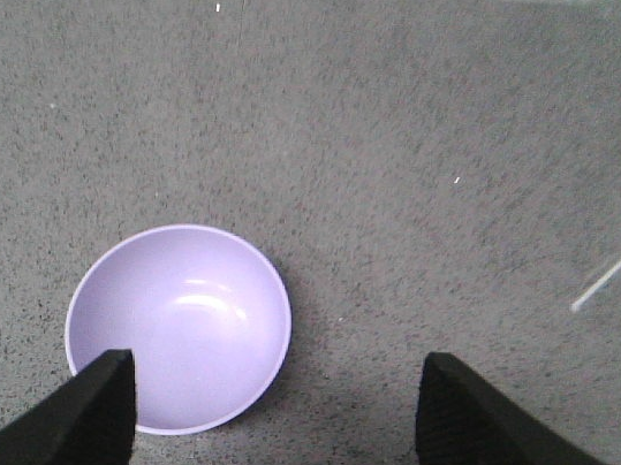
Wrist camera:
**what sideways move puts the gripper in line with the bowl, in inches?**
Left 2.6 in

**Tell me how much farther the gripper must advance to line up with the bowl. Use inches.**
Approximately 10.3 in

